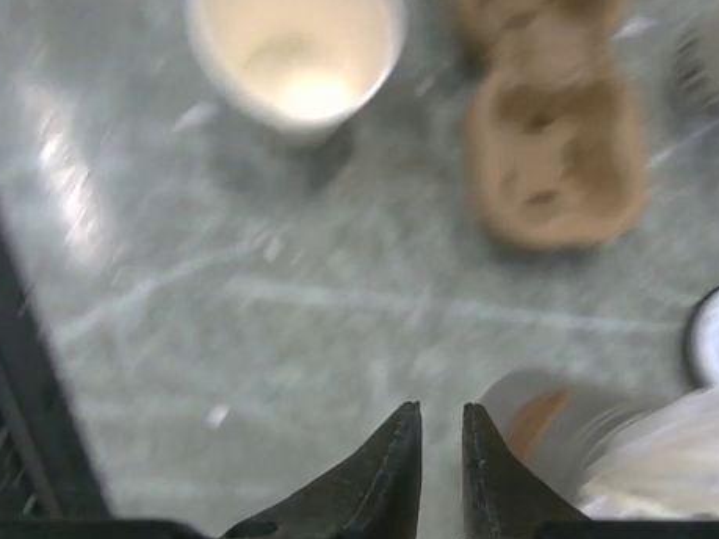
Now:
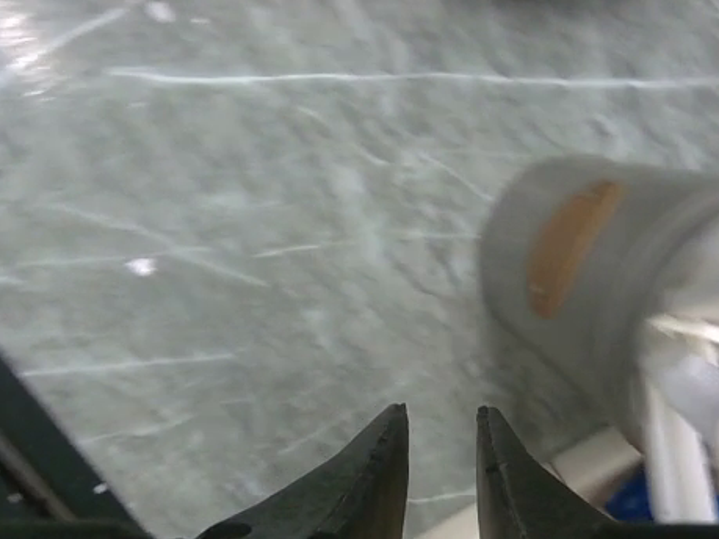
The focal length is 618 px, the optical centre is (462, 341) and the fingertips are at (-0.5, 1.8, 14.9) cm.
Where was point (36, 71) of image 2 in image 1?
[181, 279]
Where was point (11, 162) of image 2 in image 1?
[147, 335]
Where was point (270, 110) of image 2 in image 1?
[331, 318]
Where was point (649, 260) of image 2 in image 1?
[583, 446]
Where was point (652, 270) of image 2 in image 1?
[583, 453]
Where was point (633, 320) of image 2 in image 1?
[569, 486]
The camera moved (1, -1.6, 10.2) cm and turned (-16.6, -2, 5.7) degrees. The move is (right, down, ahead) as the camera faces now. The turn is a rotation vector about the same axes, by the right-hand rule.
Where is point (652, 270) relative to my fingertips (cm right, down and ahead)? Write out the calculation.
In image 1: (583, 453)
Lens distortion: small
Corrected for the turn = (583, 453) rotated by (16.6, 2, -5.7) degrees = (606, 259)
Shift in x = 606 − 652 = -46 px
Pixels from centre = 606 − 462 = 144 px
Depth = (focal length × move right − pixels from centre × move ahead) / shift = (618 × 1 − 144 × 10.2) / (-46) = (618 − 1468.8) / (-46) = -850.8 / (-46) = 18.5 cm
Right of the camera = (x − centre x) × depth / focal length = (652 − 462) × 18.5 / 618 = 5.7 cm
Down from the camera = (y − centre y) × depth / focal length = (270 − 341) × 18.5 / 618 = -2.1 cm
Offset = (right, down, depth) − fingertips = (5.7, -2.1, 18.5) − (-0.5, 1.8, 14.9) = (6.2, -3.9, 3.6) cm
Between the fingers? no
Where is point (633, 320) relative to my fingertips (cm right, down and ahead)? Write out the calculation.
In image 1: (569, 486)
Lens distortion: small
Corrected for the turn = (569, 486) rotated by (16.6, 2, -5.7) degrees = (594, 293)
Shift in x = 594 − 633 = -39 px
Pixels from centre = 594 − 462 = 132 px
Depth = (focal length × move right − pixels from centre × move ahead) / shift = (618 × 1 − 132 × 10.2) / (-39) = (618 − 1346.4) / (-39) = -728.4 / (-39) = 18.7 cm
Right of the camera = (x − centre x) × depth / focal length = (633 − 462) × 18.7 / 618 = 5.2 cm
Down from the camera = (y − centre y) × depth / focal length = (320 − 341) × 18.7 / 618 = -0.6 cm
Offset = (right, down, depth) − fingertips = (5.2, -0.6, 18.7) − (-0.5, 1.8, 14.9) = (5.7, -2.4, 3.8) cm
Between the fingers? no
